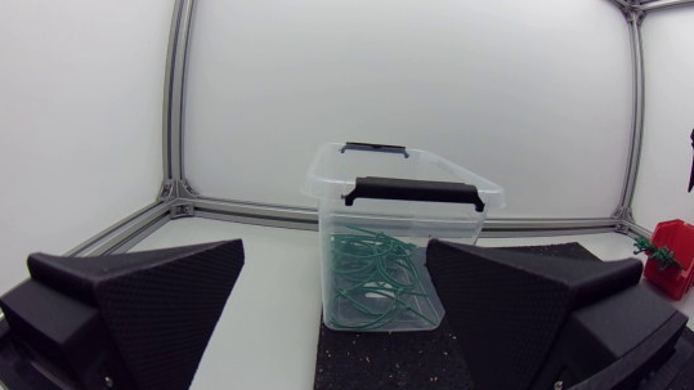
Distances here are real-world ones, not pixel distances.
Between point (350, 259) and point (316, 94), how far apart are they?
0.42 m

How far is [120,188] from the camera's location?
42.4 cm

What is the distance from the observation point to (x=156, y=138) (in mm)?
529

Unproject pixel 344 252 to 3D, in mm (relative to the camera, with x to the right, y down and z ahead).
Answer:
(-2, 53, 264)

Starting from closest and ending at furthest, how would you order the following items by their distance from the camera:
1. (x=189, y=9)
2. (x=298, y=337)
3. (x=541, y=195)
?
1. (x=298, y=337)
2. (x=189, y=9)
3. (x=541, y=195)

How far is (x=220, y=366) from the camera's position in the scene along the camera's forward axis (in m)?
0.24

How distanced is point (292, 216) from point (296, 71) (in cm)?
30.7

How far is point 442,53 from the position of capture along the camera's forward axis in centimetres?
55.9

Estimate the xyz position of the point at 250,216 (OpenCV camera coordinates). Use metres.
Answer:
(-0.208, 0.050, 0.606)

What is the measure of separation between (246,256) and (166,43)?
0.49 metres

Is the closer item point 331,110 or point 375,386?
point 375,386

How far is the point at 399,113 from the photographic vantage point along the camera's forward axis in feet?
1.95

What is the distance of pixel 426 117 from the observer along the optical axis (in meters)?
0.60

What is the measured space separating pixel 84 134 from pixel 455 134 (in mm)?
719

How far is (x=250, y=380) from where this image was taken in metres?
0.23

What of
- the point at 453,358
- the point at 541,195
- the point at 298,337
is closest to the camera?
the point at 453,358

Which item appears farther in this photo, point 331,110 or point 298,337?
point 331,110

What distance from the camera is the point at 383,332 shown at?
1.005 feet

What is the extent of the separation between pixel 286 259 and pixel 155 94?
0.44 meters

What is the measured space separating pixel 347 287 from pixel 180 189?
1.626 feet

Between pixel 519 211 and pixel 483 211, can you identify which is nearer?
pixel 483 211

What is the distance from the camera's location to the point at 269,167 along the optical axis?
622 mm

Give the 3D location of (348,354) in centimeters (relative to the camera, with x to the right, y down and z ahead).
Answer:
(0.3, 16.5, 26.9)
